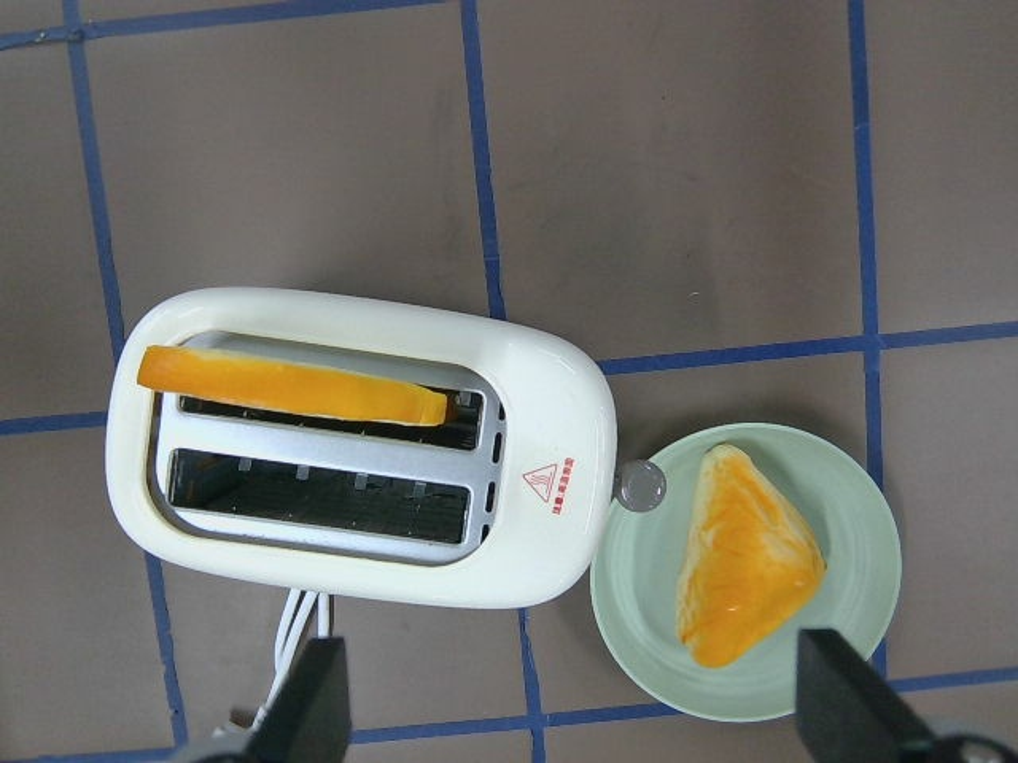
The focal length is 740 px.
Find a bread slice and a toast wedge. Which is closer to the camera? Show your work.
Bread slice: pixel (295, 387), depth ≈ 23.8 cm
Toast wedge: pixel (745, 557), depth ≈ 44.3 cm
Compare the depths: 23.8 < 44.3
Closer to the camera: bread slice
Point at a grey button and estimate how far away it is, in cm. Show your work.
Position in the image: (641, 487)
Edge pixels: (640, 460), (640, 512)
Apparent size = 512 - 460 = 52 px
Physical size ≈ 2.4 cm
Distance = focal length × physical size / apparent size = 740 × 2.4 / 52 = 34.2 cm
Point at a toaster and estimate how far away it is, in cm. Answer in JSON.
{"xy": [541, 406], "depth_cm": 31.6}
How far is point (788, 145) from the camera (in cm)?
46.1
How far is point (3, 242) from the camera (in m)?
0.468
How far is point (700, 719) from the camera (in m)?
0.507
